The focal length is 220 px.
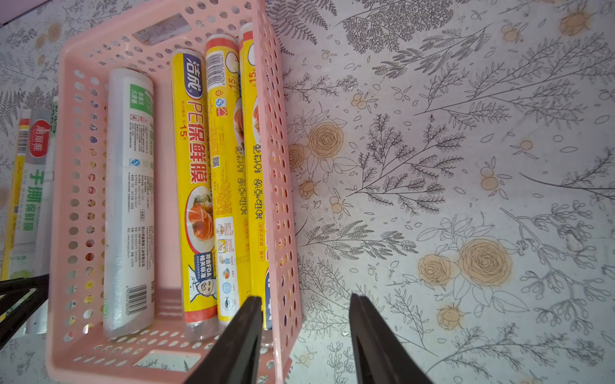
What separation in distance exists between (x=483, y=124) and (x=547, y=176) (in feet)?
0.210

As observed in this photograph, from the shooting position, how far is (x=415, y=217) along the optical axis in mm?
210

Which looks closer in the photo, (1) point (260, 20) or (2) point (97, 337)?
(1) point (260, 20)

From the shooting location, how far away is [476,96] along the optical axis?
0.673 ft

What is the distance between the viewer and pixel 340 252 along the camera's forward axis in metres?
0.225

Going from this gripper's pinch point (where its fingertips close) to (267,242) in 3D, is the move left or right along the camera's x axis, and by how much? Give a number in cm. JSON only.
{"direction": "left", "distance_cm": 2.8}

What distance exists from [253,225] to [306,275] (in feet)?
0.253

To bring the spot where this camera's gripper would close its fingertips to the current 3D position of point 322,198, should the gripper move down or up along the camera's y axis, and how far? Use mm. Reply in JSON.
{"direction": "up", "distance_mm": 41}

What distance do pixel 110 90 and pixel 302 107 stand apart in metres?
0.252

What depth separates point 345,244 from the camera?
22.4 cm

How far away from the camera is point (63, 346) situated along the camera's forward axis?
0.722ft

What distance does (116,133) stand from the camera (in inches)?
10.59

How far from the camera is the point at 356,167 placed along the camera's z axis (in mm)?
230

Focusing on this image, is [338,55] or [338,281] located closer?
[338,281]

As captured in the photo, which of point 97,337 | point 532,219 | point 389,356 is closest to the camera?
point 389,356

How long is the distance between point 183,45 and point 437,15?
283 mm

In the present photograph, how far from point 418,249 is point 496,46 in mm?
194

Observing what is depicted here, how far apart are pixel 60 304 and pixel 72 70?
0.251 metres

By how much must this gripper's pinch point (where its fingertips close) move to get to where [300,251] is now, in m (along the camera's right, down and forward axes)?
(-0.004, 0.014, 0.142)

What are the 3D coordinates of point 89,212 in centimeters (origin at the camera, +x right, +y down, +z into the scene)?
(-25.7, 2.6, 25.9)

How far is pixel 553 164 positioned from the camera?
18.4cm

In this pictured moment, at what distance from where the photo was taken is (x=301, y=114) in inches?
9.96

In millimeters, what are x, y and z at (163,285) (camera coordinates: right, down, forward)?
(-184, 119, 283)

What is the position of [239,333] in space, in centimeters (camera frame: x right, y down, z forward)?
(-2.2, 4.8, 7.6)

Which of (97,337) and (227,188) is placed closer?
(227,188)

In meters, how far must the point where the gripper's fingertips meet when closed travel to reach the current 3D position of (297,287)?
0.133

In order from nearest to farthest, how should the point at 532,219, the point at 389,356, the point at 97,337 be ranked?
the point at 389,356 → the point at 532,219 → the point at 97,337
